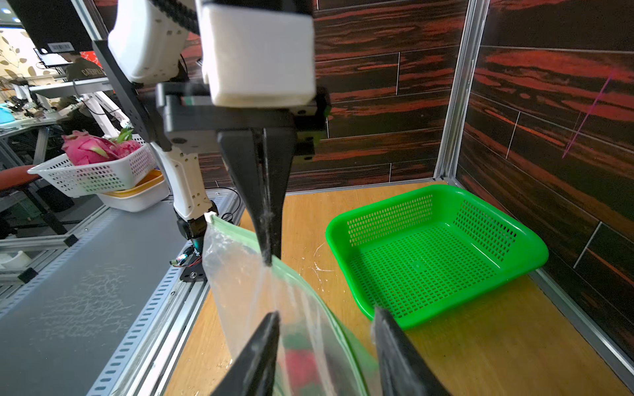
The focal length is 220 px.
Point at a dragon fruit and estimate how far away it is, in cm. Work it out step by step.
Position in the image: (87, 149)
Edge pixels: (88, 133), (92, 163)
Span in the image = √((92 − 88)² + (163 − 133)²) = 30 px
Actual span ≈ 9.2 cm
Depth = focal length × actual span / span in the image = 220 × 9.2 / 30 = 67.5 cm
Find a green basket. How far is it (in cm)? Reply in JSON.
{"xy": [428, 248], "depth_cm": 54.4}
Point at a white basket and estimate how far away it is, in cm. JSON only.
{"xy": [115, 175], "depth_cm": 71.6}
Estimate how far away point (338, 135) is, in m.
0.781
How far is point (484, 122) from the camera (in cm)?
61.4
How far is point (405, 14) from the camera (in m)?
0.608
